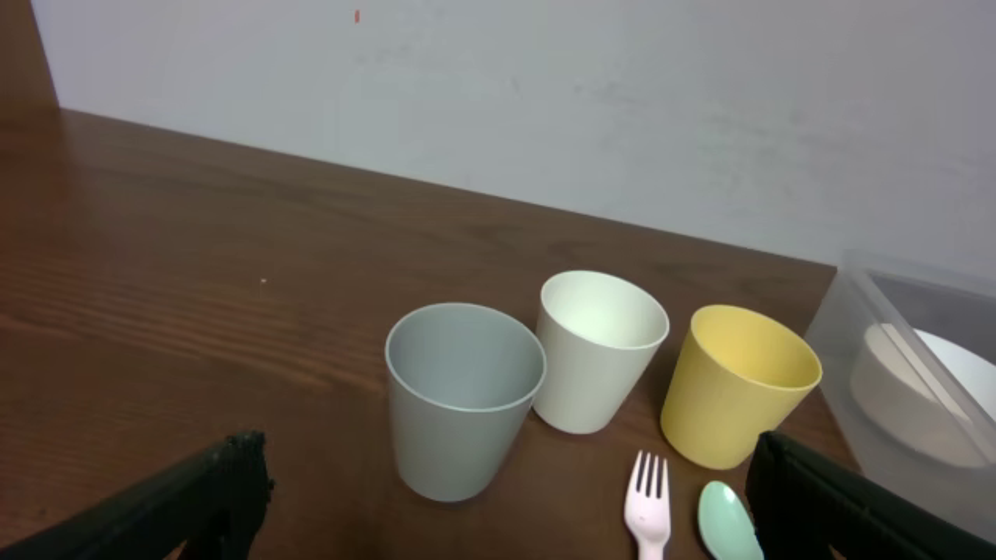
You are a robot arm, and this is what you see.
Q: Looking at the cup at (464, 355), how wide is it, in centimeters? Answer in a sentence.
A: The estimated width of the cup at (464, 355) is 6.5 cm.
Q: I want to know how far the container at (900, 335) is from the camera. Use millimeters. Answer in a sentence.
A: In camera coordinates, the container at (900, 335) has a depth of 321 mm.
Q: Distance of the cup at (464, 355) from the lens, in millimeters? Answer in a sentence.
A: Looking through the camera, the cup at (464, 355) is about 287 mm away.
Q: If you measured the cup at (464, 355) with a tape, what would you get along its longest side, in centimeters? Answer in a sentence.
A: Tip to tip, the cup at (464, 355) measures about 10.1 cm.
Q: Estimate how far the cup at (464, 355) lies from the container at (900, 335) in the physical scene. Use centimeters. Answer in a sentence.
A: The container at (900, 335) and the cup at (464, 355) are 27.9 cm apart.
